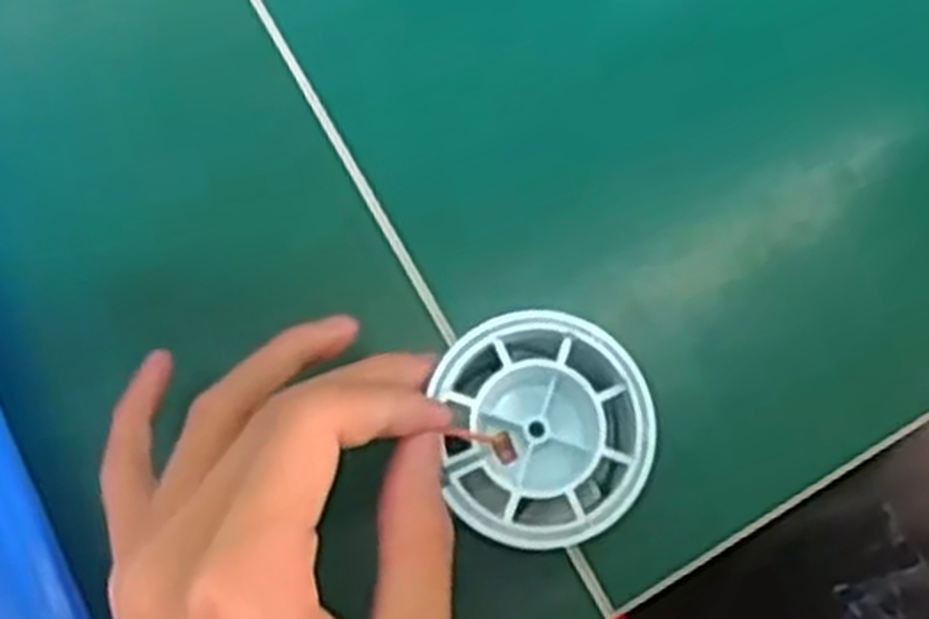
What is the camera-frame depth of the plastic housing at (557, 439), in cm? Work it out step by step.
Edge pixels: (542, 309), (542, 552)
Physical size across the line of sight ≈ 6.0 cm
Size in pixels = 552 - 309 = 243 px
Focal length ≈ 1160 px
Distance = focal length · physical size / size in pixels = 1160 · 6.0 / 243 = 28.6 cm
